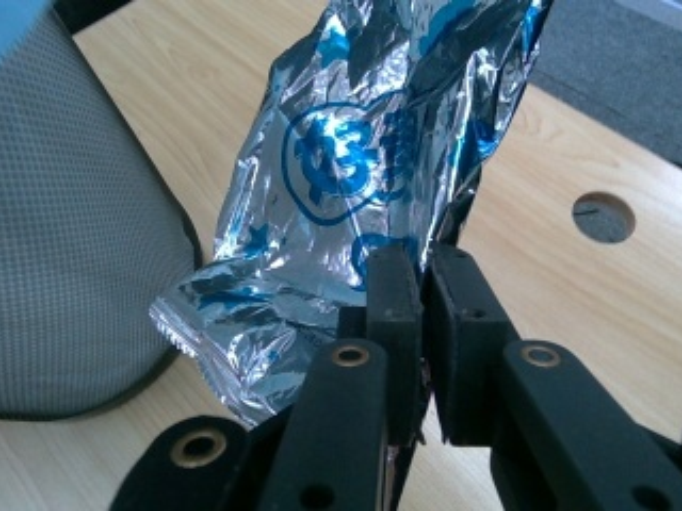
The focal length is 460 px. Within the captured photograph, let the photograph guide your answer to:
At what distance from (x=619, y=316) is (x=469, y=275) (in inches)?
11.58

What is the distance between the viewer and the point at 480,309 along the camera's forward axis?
78 mm

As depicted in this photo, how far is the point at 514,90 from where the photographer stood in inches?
4.42

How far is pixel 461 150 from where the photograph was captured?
0.354 feet

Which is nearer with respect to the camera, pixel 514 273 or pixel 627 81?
pixel 514 273

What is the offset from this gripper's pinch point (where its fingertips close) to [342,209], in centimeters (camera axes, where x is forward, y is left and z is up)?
(3.8, 1.6, 2.1)

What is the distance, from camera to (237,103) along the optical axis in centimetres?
46.3

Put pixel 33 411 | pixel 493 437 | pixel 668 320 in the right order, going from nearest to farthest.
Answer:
pixel 493 437
pixel 33 411
pixel 668 320

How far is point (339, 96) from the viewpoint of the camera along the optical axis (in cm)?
15.5

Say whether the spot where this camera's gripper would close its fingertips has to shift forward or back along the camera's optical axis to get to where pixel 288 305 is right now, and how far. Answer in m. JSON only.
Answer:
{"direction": "forward", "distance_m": 0.034}

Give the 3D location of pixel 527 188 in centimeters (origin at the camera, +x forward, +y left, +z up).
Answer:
(38.1, -15.8, 5.7)

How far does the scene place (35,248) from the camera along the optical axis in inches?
8.44

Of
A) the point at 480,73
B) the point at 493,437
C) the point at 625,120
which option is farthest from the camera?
the point at 625,120

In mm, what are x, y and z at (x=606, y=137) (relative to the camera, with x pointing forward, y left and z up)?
(395, -237, 106)

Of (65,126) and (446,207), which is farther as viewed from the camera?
(65,126)

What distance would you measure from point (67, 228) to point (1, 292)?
38 mm

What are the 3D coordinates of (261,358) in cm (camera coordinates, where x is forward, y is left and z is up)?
(13.3, 2.2, -2.9)

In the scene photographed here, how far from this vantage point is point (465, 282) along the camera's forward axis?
88 millimetres

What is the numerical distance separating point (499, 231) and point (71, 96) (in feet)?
0.97

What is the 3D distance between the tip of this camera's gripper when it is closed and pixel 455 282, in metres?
0.02

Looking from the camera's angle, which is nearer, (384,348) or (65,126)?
(384,348)

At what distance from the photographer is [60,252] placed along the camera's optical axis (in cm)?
22.9

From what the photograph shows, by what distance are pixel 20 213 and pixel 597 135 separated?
0.42m

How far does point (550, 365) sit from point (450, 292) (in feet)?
0.07

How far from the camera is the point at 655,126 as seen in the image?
1140mm

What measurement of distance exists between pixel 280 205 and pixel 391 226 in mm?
45

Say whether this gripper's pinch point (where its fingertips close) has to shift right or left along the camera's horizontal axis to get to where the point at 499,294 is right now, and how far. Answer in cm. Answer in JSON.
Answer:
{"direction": "right", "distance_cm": 10.3}
